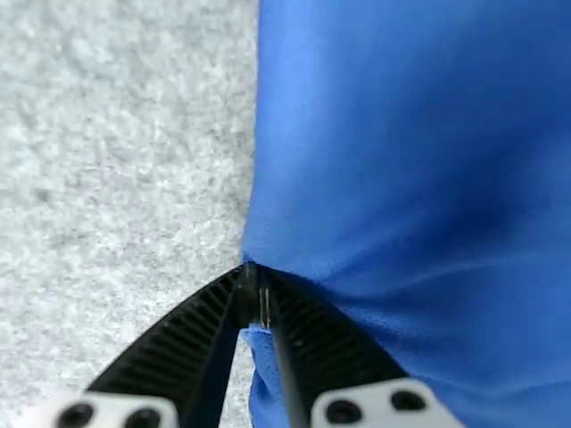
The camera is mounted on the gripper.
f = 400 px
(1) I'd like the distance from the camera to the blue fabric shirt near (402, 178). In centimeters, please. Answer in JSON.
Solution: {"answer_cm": 9.4}
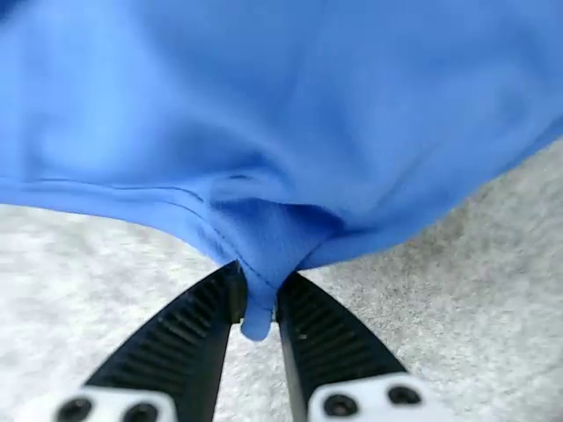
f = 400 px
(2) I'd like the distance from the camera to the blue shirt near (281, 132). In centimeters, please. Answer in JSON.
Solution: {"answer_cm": 13.4}
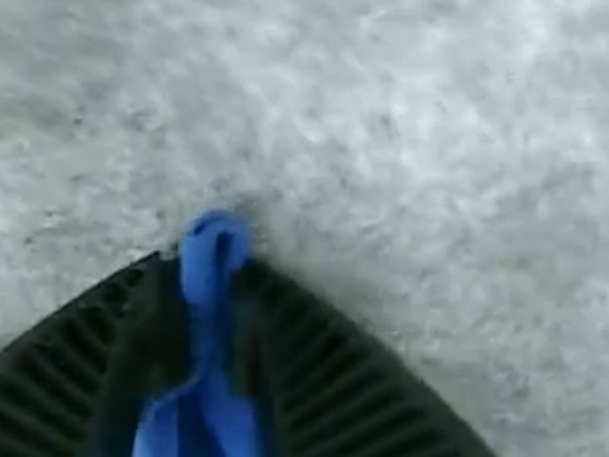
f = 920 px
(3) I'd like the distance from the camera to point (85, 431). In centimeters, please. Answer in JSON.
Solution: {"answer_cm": 9.7}
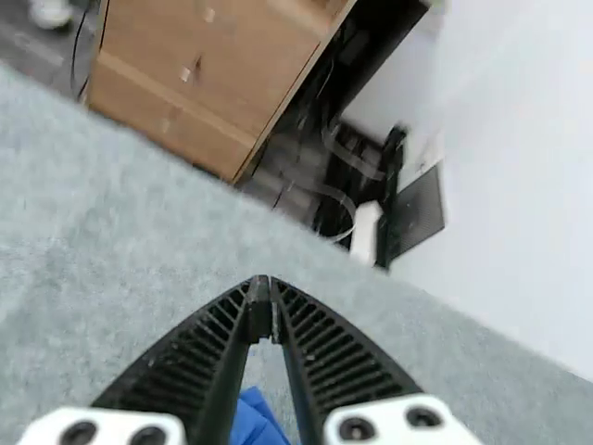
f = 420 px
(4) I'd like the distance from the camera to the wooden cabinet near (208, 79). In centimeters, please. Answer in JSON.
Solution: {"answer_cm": 117.8}
